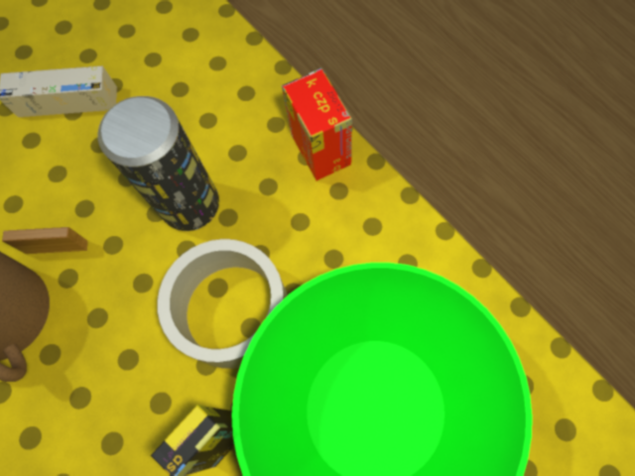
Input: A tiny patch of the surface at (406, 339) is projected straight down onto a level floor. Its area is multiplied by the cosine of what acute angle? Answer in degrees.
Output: 62 degrees
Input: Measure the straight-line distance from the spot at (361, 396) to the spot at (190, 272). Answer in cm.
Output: 16.6 cm
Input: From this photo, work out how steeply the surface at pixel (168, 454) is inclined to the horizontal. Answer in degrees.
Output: 0 degrees
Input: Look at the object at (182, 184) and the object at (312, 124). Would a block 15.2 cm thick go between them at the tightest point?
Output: no
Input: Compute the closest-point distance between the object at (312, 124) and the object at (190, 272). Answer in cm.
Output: 8.9 cm
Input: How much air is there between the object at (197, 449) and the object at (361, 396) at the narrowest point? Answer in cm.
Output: 0.4 cm
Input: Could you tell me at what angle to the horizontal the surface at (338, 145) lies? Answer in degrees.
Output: 90 degrees
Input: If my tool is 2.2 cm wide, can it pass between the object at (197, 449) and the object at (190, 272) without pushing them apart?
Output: yes
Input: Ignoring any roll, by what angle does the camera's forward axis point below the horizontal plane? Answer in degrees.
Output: 71 degrees
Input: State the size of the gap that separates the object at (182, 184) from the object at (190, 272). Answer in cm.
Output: 3.2 cm
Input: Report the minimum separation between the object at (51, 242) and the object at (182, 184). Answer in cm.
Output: 6.5 cm
